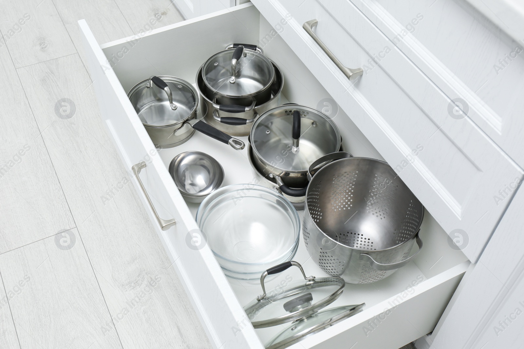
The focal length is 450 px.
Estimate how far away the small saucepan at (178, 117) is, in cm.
124.3
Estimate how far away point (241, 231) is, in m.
1.069
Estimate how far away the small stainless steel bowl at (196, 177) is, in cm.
116.9
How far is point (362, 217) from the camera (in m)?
1.033
